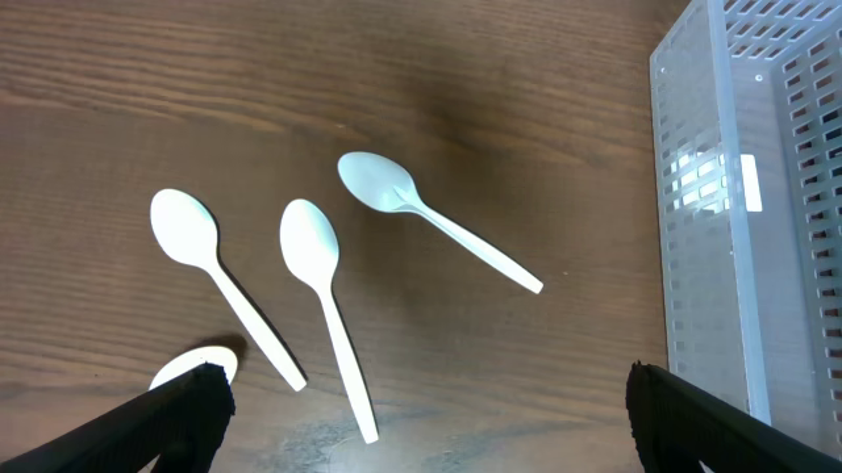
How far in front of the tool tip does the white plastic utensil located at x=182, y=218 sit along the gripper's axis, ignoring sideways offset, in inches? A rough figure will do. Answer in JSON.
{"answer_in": 8}
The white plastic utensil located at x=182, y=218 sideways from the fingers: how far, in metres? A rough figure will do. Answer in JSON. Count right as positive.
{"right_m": -0.17}
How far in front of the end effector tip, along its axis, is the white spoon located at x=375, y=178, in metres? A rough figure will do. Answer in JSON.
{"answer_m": 0.22}
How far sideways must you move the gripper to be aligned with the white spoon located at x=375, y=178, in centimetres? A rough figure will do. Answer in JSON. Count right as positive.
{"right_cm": -3}
